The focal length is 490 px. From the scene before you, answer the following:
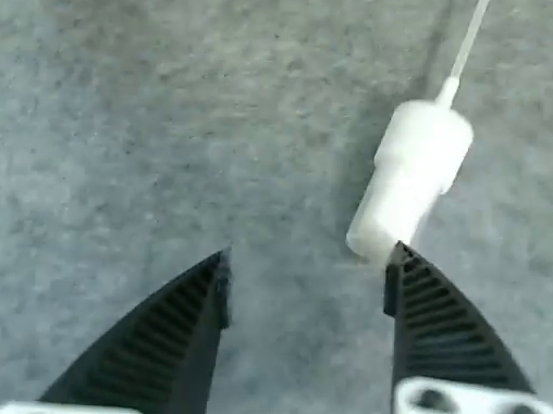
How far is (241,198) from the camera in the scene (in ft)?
0.46

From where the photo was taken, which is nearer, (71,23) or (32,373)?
(32,373)

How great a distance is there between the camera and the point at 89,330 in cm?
13.0

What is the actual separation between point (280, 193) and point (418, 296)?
5.0cm

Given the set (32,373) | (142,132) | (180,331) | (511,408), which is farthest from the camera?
(142,132)

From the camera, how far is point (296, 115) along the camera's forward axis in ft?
0.49

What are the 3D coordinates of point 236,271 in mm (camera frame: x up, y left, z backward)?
(-17, 11, -133)

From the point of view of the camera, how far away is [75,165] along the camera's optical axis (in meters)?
0.15

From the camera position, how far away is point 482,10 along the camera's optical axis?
158 mm

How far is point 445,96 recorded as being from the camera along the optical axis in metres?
0.14

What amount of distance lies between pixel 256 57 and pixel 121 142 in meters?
0.05

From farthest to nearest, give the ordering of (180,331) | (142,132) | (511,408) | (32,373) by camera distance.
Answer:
(142,132), (32,373), (180,331), (511,408)

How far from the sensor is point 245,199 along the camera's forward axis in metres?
0.14

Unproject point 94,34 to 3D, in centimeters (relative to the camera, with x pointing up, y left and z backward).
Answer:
(5.9, 6.2, -16.4)

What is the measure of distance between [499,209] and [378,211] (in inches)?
1.31

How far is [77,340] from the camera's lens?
129 mm

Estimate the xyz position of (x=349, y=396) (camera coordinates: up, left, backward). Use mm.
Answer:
(-46, -18, -121)

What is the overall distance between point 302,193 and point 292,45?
0.05 m

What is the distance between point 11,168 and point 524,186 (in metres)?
0.15

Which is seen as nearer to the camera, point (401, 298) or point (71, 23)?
point (401, 298)

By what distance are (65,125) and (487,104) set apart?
0.421 ft

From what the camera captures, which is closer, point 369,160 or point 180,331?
point 180,331

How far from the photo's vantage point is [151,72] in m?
0.16
